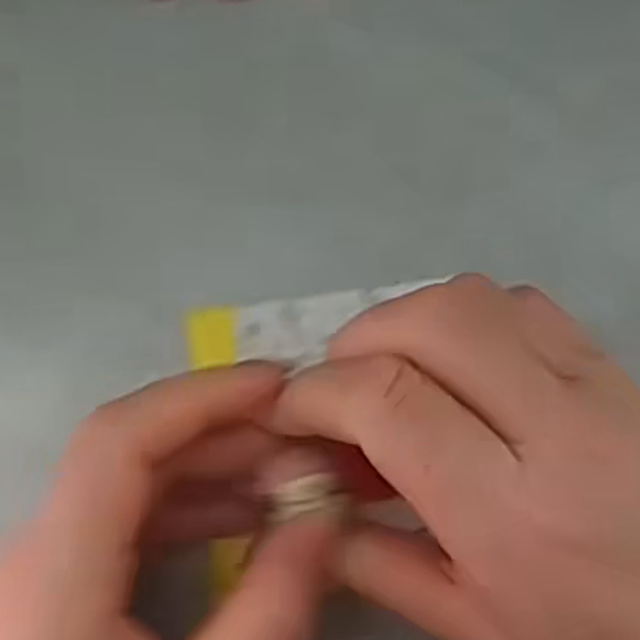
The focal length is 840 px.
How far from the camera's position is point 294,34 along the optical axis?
0.944ft

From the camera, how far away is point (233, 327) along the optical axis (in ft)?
0.867

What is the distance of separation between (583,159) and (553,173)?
0.038 ft

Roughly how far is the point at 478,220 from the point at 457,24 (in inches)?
2.78

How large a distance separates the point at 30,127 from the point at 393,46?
0.128 metres

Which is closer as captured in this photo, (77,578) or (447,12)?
(77,578)

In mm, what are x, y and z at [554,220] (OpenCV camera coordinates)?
(80, -35, 290)

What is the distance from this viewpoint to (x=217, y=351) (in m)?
0.262

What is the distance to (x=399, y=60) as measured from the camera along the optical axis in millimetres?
291

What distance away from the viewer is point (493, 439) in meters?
0.185

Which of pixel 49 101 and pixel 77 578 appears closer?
pixel 77 578

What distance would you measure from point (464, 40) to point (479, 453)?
0.552ft

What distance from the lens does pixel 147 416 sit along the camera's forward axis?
0.630 feet

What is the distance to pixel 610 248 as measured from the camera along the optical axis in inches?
11.52

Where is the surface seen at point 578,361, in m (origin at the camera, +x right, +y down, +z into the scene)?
(0.060, 0.009, 0.203)

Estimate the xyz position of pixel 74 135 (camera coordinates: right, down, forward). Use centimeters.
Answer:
(-8.3, -6.3, 27.6)

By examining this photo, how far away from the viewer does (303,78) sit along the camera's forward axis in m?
0.289

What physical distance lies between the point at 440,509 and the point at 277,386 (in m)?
0.049

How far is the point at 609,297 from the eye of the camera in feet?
0.949

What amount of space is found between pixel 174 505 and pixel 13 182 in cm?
12.1
